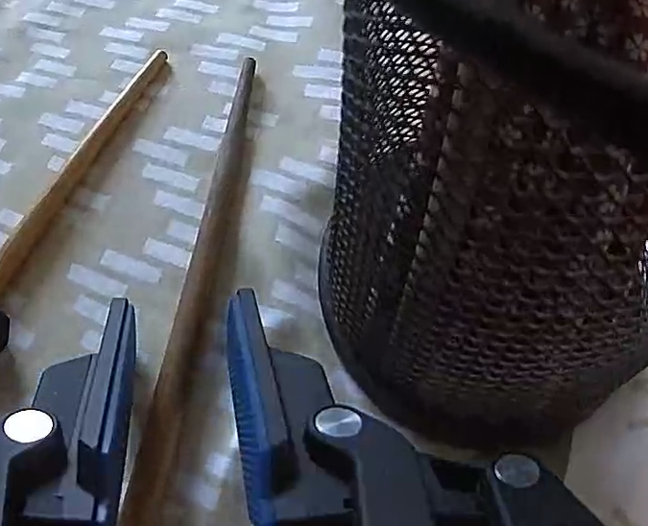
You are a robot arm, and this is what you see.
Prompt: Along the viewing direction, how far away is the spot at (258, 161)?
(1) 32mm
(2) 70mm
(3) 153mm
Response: 3

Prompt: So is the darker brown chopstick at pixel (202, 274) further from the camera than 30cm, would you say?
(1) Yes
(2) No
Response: 2

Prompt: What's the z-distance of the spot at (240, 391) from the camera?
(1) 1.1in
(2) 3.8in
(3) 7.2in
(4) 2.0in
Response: 2

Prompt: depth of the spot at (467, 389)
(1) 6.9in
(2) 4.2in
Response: 2

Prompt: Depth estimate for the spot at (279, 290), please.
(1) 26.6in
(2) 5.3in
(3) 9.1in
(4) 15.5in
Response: 2

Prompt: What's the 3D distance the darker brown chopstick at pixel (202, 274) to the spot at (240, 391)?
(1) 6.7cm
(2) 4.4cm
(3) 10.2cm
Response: 2

